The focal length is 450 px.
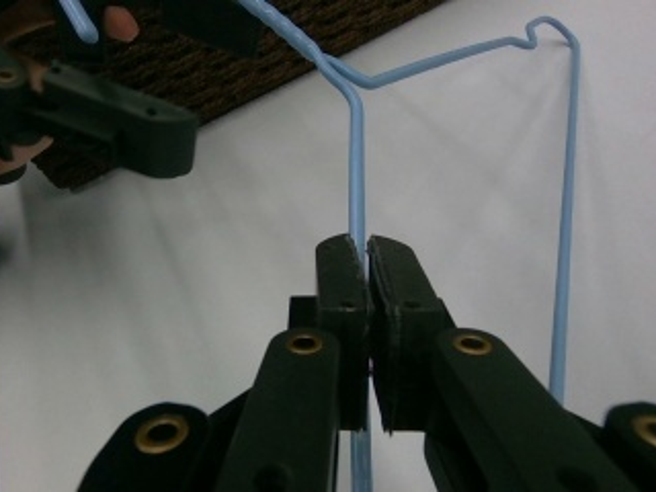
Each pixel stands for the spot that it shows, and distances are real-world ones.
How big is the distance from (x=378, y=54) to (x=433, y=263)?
0.586 feet

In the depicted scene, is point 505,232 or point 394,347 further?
point 505,232

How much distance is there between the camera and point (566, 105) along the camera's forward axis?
0.261 metres

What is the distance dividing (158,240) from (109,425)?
4.10 inches

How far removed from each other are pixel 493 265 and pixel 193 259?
15.9 cm

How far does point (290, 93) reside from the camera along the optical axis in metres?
0.316

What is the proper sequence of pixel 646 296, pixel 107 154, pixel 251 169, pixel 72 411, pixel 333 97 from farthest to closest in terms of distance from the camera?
pixel 333 97
pixel 251 169
pixel 72 411
pixel 646 296
pixel 107 154

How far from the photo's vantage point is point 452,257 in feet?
0.723

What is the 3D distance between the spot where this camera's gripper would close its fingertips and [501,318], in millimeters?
114

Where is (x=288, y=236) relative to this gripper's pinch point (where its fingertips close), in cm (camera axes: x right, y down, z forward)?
(-2.9, -1.2, 13.4)

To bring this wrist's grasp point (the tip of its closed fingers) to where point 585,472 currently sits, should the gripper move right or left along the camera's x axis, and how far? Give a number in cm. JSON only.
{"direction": "right", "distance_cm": 2.0}

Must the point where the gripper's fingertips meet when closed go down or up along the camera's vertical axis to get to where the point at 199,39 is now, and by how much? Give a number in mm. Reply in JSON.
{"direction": "up", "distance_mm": 90}

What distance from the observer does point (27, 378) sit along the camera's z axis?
0.748ft

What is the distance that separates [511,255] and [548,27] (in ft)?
0.612

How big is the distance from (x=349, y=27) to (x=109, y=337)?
25.1 cm

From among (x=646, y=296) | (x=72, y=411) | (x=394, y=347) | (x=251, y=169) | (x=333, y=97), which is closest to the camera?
(x=394, y=347)

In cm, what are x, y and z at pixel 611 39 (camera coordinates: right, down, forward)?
(18.0, -13.1, 28.3)

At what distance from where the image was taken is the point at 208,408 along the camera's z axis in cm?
20.1

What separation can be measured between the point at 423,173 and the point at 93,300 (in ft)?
0.654

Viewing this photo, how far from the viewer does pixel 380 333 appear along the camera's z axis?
0.272 ft

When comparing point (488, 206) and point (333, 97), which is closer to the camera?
point (488, 206)

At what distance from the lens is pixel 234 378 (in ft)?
0.678

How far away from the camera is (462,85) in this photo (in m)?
0.287

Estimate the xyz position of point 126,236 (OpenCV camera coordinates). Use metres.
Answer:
(-0.123, -0.006, 0.270)

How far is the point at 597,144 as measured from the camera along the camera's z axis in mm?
241

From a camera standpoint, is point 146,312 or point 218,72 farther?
point 218,72

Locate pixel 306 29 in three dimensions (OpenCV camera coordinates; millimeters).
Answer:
(-14, -144, 295)
